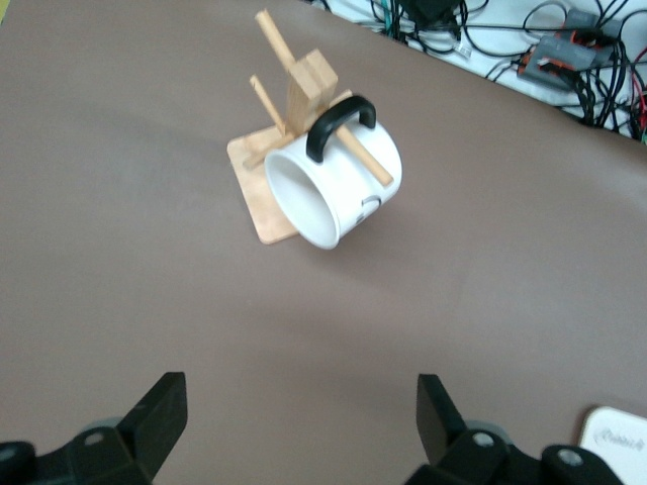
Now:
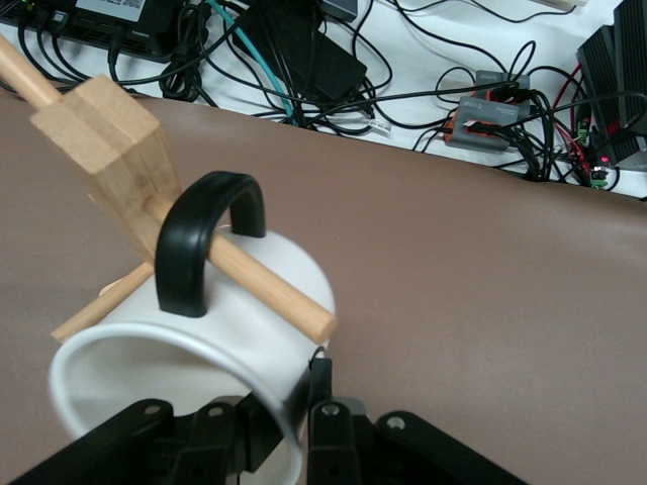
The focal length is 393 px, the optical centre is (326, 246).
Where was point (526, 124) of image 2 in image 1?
[602, 71]
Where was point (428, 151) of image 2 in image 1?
[498, 80]
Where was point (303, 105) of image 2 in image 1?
[401, 20]
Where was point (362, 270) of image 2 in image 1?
[415, 169]
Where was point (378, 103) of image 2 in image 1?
[467, 28]
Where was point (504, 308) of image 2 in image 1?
[519, 224]
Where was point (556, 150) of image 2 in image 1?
[621, 100]
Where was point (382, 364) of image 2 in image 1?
[412, 241]
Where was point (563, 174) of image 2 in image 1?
[618, 124]
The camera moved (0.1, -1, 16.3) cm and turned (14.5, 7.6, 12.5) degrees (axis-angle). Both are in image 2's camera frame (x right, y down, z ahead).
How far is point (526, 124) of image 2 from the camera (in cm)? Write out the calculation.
Same point in image 1: (602, 71)
Lens distortion: small
Without the rotation = (602, 71) rotated by (-14.5, -7.6, -12.5) degrees = (485, 147)
Shift in x = 485 − 526 = -41 px
Pixels from centre = 485 − 326 = 159 px
Depth = (focal length × move right − pixels from centre × move ahead) / shift = (393 × 0.1 − 159 × 16.3) / (-41) = (39.3 − 2591.7) / (-41) = -2552.4 / (-41) = 62.3 cm
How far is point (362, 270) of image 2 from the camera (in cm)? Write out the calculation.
Same point in image 1: (415, 169)
Lens distortion: small
Without the rotation = (415, 169) rotated by (-14.5, -7.6, -12.5) degrees = (353, 258)
Shift in y = 258 − 270 = -12 px
Pixels from centre = 258 − 246 = 12 px
Depth = (focal length × move down − pixels from centre × move ahead) / shift = (393 × (-1) − 12 × 16.3) / (-12) = (-393 − 195.6) / (-12) = -588.6 / (-12) = 49.1 cm
